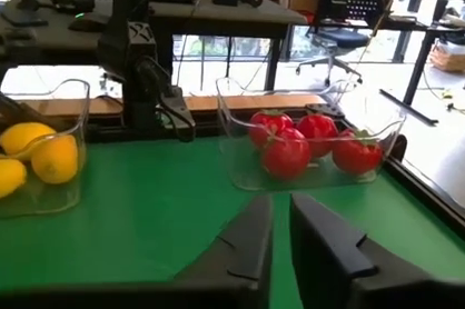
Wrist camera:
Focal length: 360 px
Q: fingertips—the small bright red tomato-like fruit at (x=285, y=151) distance? No need to be exact. Spell it out.
A: thirty-eight centimetres
